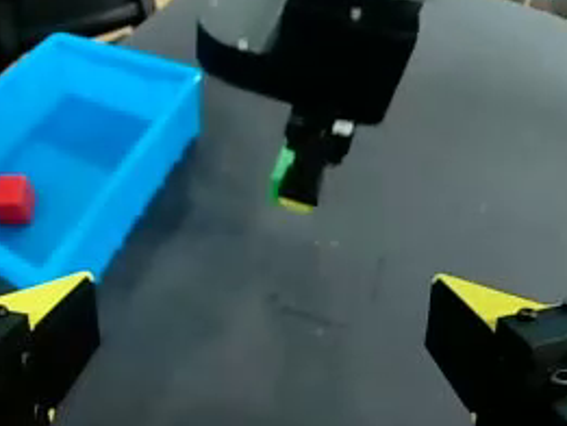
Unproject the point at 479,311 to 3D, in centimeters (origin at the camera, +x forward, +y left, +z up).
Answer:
(9.2, -4.2, -2.3)

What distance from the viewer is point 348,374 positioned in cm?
30.1

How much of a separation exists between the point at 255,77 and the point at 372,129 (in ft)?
0.838

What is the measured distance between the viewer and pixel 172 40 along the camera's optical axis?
1.721 ft

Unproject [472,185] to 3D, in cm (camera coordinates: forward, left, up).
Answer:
(42.1, -18.4, 2.0)

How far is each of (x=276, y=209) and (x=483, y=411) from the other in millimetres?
306

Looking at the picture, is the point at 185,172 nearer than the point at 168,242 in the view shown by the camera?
No

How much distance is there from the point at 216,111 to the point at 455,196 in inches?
9.83

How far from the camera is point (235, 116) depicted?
1.472 ft

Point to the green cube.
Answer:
(279, 172)

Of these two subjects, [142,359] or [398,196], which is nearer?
[142,359]

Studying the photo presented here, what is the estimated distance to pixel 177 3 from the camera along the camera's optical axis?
1.918 ft

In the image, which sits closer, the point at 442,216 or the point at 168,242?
the point at 168,242

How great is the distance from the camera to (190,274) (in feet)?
1.102

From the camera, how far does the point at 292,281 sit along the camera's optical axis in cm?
34.2

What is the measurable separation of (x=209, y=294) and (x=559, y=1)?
3.071m

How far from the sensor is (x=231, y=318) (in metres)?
0.319

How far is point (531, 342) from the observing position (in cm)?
7.2
